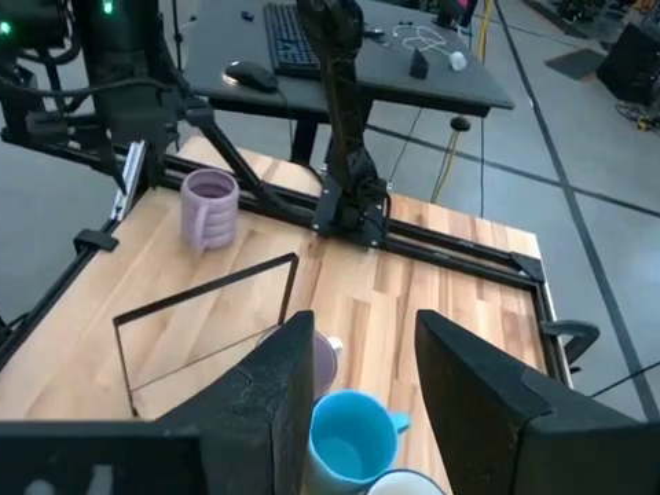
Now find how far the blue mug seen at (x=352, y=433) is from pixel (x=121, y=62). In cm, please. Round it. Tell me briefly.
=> distance from pixel (x=121, y=62) to the blue mug seen at (x=352, y=433) is roughly 44 centimeters
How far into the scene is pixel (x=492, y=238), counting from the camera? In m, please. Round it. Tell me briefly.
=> The z-distance from the camera to pixel (x=492, y=238) is 0.91 meters.
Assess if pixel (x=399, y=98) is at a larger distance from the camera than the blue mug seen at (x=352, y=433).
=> Yep.
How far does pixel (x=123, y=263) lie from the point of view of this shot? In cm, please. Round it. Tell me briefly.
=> From the lens, pixel (x=123, y=263) is about 67 centimeters away.
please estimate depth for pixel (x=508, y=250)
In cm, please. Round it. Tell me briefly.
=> Pixel (x=508, y=250) lies at roughly 89 centimeters from the camera.
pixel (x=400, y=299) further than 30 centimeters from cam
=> Yep.
